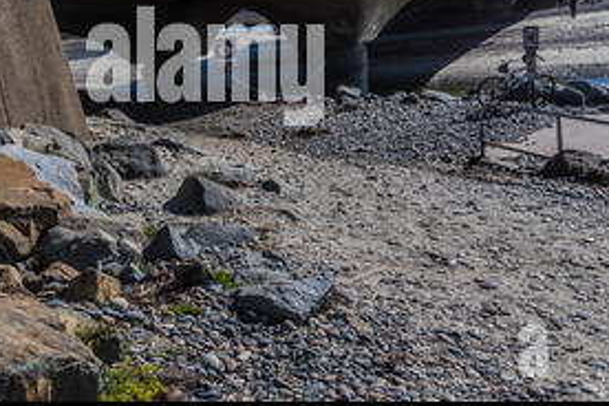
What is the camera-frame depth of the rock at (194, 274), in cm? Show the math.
Opposite edges: (173, 274), (211, 274)
True size across the view: about 29.9 cm
Apparent size = 211 - 173 = 38 px
Focal length: about 770 px
Depth = focal length * true size / apparent size = 770 * 29.9 / 38 = 605.9 cm
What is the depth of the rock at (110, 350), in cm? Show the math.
Opposite edges: (91, 346), (126, 346)
True size across the view: about 21.3 cm
Apparent size = 126 - 91 = 35 px
Depth = focal length * true size / apparent size = 770 * 21.3 / 35 = 468.6 cm
